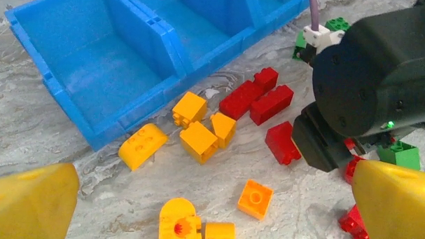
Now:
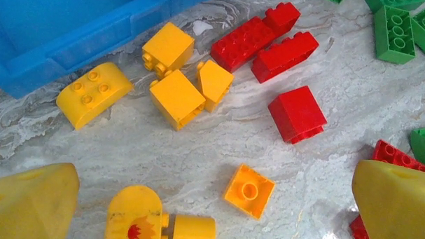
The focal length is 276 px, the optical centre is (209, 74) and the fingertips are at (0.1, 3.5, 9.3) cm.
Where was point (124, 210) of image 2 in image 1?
[170, 214]
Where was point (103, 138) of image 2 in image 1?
[151, 175]
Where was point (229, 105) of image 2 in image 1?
[236, 143]
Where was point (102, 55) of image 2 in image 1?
[145, 119]
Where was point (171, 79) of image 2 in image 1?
[193, 127]
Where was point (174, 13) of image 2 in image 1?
[191, 85]
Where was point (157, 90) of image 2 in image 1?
[185, 135]
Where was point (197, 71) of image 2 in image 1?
[210, 121]
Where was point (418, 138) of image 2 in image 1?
[382, 150]
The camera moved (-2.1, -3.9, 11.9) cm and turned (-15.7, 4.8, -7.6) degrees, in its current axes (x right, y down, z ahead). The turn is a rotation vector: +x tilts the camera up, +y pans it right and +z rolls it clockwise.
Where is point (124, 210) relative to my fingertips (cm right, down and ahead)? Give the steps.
In image 1: (170, 214)
Lens distortion: small
Corrected for the turn = (170, 214) rotated by (15.7, -4.8, 7.6) degrees = (138, 123)
Parallax in y = 123 − 210 = -87 px
Pixels from centre = 123 − 74 = 49 px
Depth = (focal length × move down − pixels from centre × move ahead) ÷ parallax = (276 × (-3.9) − 49 × 11.9) ÷ (-87) = (-1076.4 − 583.1) ÷ (-87) = -1659.5 ÷ (-87) = 19.1 cm
Right of the camera ≈ -6.0 cm
Down from the camera ≈ 9.6 cm
From the fingertips = (right, down, depth) − fingertips = (-6.0, 9.6, 19.1) − (0.1, 3.5, 9.3) = (-6.1, 6.1, 9.8) cm
Would closing now pinch that exact spot? no
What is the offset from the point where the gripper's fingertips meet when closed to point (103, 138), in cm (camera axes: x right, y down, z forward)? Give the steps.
In image 1: (151, 175)
Lens distortion: small
Corrected for the turn = (151, 175) rotated by (15.7, -4.8, 7.6) degrees = (123, 87)
Parallax in y = 87 − 138 = -51 px
Pixels from centre = 87 − 74 = 13 px
Depth = (focal length × move down − pixels from centre × move ahead) ÷ parallax = (276 × (-3.9) − 13 × 11.9) ÷ (-51) = (-1076.4 − 154.7) ÷ (-51) = -1231.1 ÷ (-51) = 24.1 cm
Right of the camera ≈ -9.4 cm
Down from the camera ≈ 5.7 cm
From the fingertips = (right, down, depth) − fingertips = (-9.4, 5.7, 24.1) − (0.1, 3.5, 9.3) = (-9.5, 2.2, 14.8) cm
Would closing now pinch that exact spot? no
